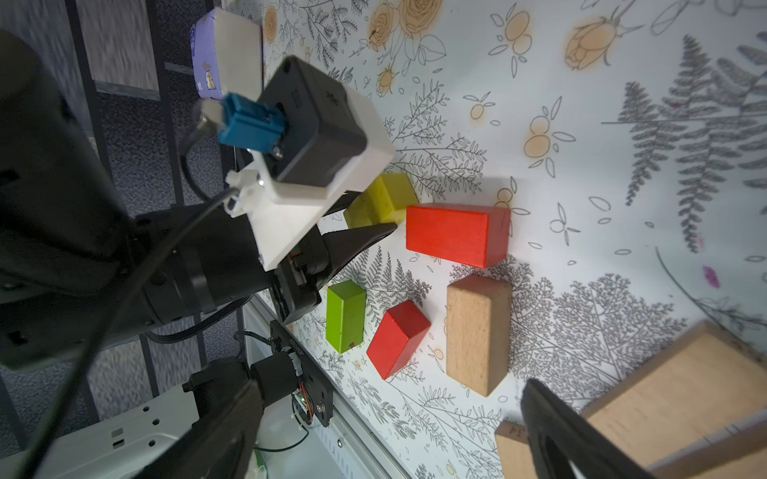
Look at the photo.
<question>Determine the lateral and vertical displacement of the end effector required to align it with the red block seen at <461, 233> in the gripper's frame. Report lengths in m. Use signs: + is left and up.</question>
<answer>-0.041, 0.023</answer>
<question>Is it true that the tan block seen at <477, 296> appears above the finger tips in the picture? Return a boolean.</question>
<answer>True</answer>
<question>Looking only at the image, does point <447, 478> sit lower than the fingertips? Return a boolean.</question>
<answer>True</answer>
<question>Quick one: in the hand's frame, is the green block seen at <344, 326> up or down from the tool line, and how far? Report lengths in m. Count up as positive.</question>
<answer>-0.105</answer>
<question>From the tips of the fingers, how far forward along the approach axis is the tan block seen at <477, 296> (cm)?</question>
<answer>6.0</answer>
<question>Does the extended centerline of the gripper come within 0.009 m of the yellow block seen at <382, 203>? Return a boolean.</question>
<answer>False</answer>
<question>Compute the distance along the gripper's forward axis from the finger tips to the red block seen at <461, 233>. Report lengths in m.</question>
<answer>0.076</answer>
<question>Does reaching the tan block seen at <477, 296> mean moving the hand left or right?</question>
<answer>right</answer>
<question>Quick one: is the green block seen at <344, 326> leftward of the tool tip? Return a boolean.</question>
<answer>True</answer>
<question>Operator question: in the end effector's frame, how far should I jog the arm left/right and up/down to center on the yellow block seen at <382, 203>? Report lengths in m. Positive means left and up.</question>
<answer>0.005, 0.021</answer>
